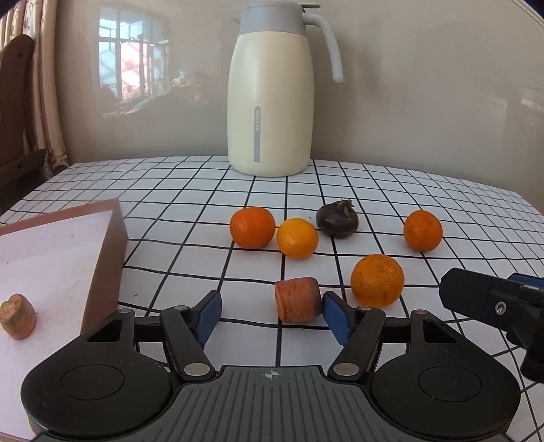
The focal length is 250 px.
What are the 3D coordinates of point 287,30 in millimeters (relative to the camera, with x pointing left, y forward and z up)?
(-21, 263, 279)

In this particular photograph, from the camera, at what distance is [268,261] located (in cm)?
21.8

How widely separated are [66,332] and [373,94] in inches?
21.92

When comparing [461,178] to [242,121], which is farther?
[461,178]

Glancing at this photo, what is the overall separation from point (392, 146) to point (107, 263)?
511mm

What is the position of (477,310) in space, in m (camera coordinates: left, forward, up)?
(-0.082, 0.074, -0.030)

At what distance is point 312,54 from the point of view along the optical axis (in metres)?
0.37

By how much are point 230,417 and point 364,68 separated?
1.704 feet

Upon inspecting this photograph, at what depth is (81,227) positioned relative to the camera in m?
0.20

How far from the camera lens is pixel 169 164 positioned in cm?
42.5

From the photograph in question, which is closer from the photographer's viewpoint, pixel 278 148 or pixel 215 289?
pixel 215 289

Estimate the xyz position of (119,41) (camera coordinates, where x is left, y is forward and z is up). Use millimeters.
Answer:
(332, 358, 422)

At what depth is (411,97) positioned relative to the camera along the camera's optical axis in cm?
39.5

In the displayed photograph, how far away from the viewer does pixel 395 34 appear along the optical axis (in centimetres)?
32.9

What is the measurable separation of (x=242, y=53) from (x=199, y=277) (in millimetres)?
302

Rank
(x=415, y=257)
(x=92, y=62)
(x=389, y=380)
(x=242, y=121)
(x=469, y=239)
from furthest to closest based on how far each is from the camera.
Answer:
1. (x=92, y=62)
2. (x=242, y=121)
3. (x=469, y=239)
4. (x=415, y=257)
5. (x=389, y=380)

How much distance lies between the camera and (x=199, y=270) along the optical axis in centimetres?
20.6

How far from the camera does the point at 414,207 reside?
1.031ft

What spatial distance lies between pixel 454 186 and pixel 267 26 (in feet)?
1.43

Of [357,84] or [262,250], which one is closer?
[262,250]

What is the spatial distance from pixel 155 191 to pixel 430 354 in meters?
0.36

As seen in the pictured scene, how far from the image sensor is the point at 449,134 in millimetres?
420

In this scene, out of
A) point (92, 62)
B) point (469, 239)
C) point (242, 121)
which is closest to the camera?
point (469, 239)
